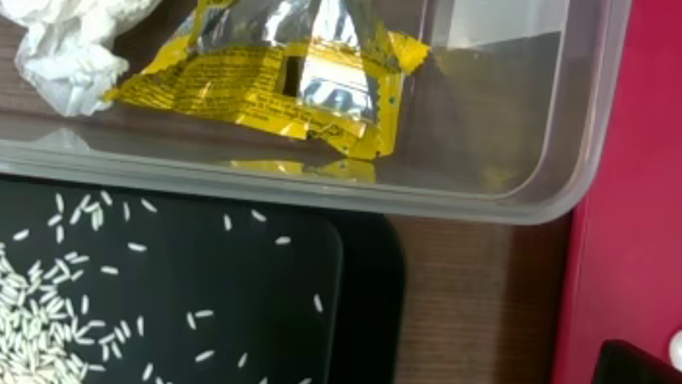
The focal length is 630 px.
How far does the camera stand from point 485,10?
8.18 inches

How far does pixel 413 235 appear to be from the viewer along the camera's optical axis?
0.254 m

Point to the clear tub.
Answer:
[526, 30]

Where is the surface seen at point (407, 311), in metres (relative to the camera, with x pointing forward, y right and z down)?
(0.256, 0.026, 0.047)

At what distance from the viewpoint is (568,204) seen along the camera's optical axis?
0.157 metres

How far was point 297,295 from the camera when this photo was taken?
0.240 metres

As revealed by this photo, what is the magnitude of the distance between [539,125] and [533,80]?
15 mm

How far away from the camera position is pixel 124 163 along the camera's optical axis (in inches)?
5.13

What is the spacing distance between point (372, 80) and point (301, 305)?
9.7 cm

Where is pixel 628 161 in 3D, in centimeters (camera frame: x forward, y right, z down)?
(27.7, 12.2, -1.3)

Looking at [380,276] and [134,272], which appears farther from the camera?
[380,276]

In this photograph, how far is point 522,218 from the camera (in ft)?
0.510

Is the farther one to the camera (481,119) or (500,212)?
(481,119)

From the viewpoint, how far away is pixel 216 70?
19.0 centimetres

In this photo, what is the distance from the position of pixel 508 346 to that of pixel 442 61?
0.397 feet

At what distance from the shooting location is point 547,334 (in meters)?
0.275

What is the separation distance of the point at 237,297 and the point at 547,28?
0.457 feet
